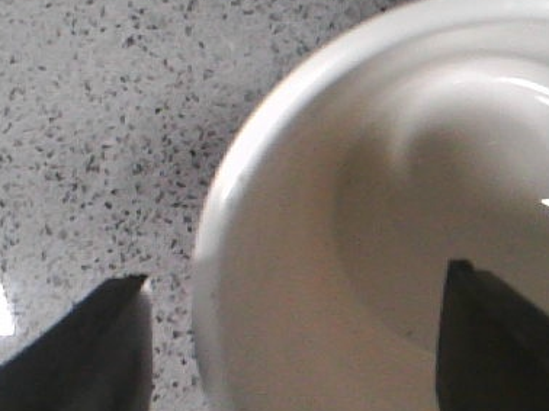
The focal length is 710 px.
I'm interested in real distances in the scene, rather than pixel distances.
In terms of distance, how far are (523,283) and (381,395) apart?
0.050 meters

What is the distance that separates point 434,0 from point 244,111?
104mm

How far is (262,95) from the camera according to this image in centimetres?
19.5

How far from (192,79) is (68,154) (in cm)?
4.4

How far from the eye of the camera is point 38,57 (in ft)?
0.687

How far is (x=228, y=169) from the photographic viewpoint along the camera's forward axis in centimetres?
10.9

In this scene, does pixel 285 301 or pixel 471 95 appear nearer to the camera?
pixel 285 301

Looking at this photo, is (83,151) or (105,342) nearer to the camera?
(105,342)

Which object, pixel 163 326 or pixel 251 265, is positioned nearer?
pixel 251 265

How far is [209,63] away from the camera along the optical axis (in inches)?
7.78

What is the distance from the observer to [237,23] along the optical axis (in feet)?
0.637

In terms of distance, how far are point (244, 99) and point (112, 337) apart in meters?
0.110

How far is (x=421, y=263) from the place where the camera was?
0.616 feet

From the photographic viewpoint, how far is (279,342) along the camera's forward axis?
14.0 cm

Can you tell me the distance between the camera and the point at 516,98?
17.6 cm

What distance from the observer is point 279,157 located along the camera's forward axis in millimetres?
116

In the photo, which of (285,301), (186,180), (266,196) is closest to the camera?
(266,196)

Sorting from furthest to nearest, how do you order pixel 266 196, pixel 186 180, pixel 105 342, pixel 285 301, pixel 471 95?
pixel 186 180
pixel 471 95
pixel 285 301
pixel 266 196
pixel 105 342

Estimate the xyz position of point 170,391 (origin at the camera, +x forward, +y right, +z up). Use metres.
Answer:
(0.214, -0.030, -0.054)

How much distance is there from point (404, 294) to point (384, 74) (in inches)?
2.33

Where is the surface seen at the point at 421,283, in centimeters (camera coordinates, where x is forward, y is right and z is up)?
(18.8, 3.9, -2.1)

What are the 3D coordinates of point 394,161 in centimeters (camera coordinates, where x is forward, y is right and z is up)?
(18.5, 3.1, 1.1)
